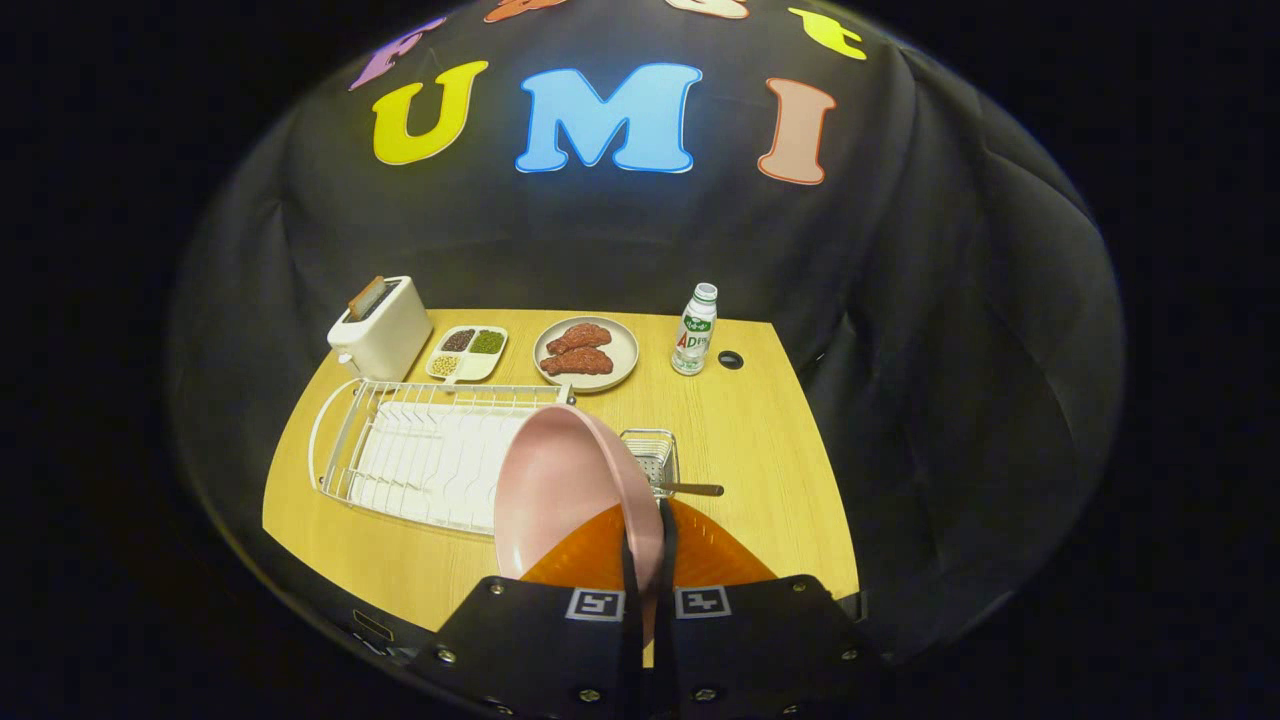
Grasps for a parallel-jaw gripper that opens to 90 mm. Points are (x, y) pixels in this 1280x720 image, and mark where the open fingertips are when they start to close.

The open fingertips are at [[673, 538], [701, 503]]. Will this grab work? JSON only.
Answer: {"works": false, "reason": "misses"}

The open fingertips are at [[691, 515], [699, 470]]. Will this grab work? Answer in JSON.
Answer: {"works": true}

